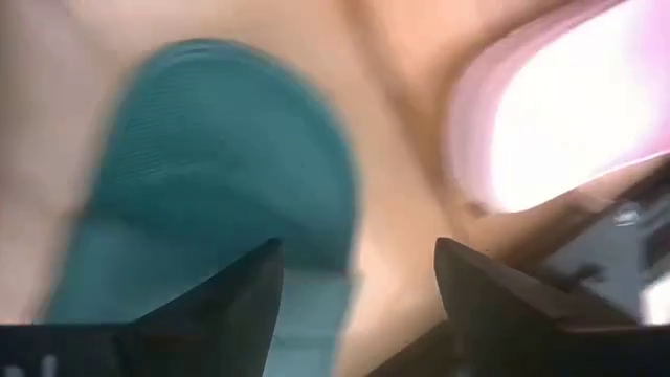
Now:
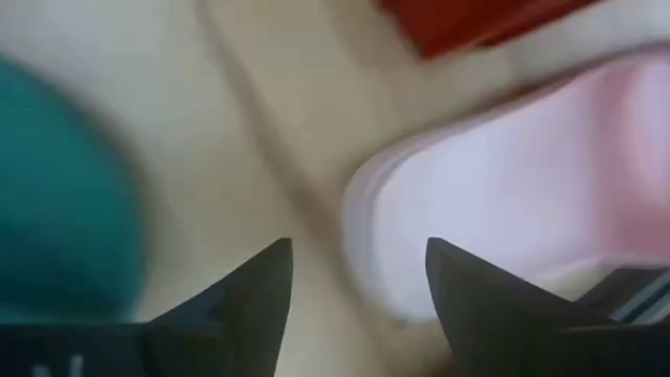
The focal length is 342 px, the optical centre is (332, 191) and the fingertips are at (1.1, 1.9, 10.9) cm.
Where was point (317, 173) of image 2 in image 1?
[413, 72]
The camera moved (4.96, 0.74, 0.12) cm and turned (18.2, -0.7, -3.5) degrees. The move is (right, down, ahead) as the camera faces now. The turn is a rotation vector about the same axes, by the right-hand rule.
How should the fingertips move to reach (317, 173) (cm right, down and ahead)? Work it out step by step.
Same point in image 1: (413, 72)
Lens distortion: small
Corrected for the turn = (413, 72) rotated by (-18.2, 0.7, 3.5) degrees = (417, 190)
Parallax in x = 417 - 317 = 100 px
Pixels from centre = 417 - 332 = 85 px
Depth = (focal length · move right - pixels from centre · move ahead) / parallax = (342 · 4.96 - 85 · 0.12) / 100 = (1696.32 - 10.2) / 100 = 1686.12 / 100 = 16.9 cm
Right of the camera = (x - centre x) · depth / focal length = (317 - 332) · 16.9 / 342 = -0.7 cm
Down from the camera = (y - centre y) · depth / focal length = (173 - 191) · 16.9 / 342 = -0.9 cm
Offset = (right, down, depth) - fingertips = (-0.7, -0.9, 16.9) - (1.1, 1.9, 10.9) = (-1.8, -2.8, 6.0) cm
Would the fingertips close on that exact spot? no
